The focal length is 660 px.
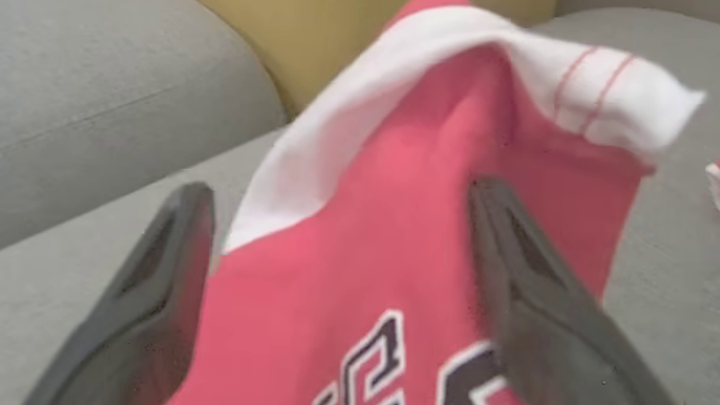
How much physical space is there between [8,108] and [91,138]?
55mm

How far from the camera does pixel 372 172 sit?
128 mm

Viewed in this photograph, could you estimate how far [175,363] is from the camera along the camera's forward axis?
0.273 ft

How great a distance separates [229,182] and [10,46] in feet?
0.769

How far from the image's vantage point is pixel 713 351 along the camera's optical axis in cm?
25.3

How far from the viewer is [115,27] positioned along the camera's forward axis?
0.496m

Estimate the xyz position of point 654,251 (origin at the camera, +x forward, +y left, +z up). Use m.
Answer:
(0.293, -0.128, -0.021)

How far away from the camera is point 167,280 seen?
8.3 cm

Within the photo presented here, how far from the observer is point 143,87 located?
1.543 feet

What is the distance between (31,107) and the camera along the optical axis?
16.86 inches

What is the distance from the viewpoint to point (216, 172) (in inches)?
14.57

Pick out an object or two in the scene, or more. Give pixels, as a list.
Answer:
- jersey [366, 303]

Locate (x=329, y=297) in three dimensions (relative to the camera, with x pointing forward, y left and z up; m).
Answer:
(0.129, 0.006, -0.018)

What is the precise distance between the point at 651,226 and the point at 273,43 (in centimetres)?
38.0
